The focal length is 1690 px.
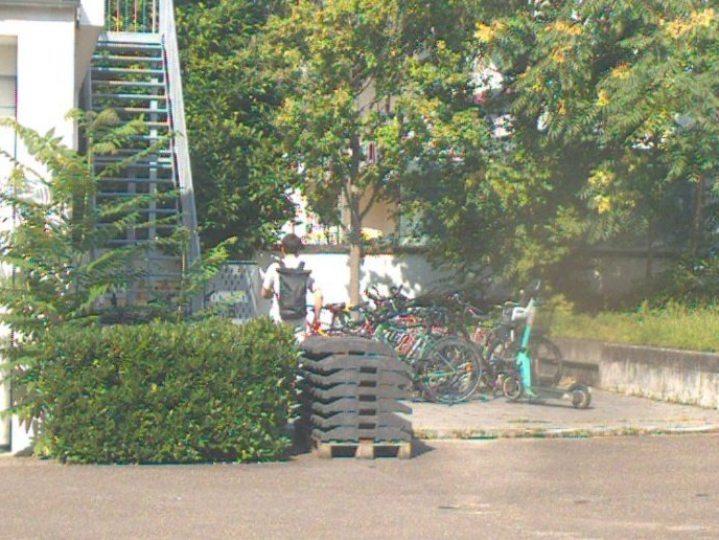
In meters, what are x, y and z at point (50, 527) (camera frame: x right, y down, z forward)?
(-1.83, 1.45, 10.01)

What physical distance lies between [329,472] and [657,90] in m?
9.18

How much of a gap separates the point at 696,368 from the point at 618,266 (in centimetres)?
966

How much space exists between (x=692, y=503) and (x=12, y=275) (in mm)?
7254

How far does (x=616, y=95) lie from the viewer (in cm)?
2230

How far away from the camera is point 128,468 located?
13.2 meters

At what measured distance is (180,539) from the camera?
9.65m

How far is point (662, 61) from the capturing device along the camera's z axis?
21752mm

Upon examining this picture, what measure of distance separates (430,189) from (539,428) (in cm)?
878

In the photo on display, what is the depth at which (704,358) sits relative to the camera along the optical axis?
1871cm

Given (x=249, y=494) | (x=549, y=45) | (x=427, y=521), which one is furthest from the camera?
(x=549, y=45)

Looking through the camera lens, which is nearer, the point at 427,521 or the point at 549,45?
the point at 427,521

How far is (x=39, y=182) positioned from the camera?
15.4 metres

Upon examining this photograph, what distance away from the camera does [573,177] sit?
24357 millimetres

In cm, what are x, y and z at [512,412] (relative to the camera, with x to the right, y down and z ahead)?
(161, 142, 1770)

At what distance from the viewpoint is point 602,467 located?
1407 centimetres

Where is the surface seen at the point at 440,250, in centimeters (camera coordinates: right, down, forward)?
(123, -29, 2569)

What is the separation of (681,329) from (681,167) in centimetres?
494

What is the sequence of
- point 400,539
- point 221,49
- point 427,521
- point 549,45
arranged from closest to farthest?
point 400,539 < point 427,521 < point 549,45 < point 221,49

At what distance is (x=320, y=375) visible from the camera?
47.5 feet

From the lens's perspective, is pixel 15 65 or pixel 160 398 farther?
pixel 15 65

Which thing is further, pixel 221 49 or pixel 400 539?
pixel 221 49

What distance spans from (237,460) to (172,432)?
0.66 m
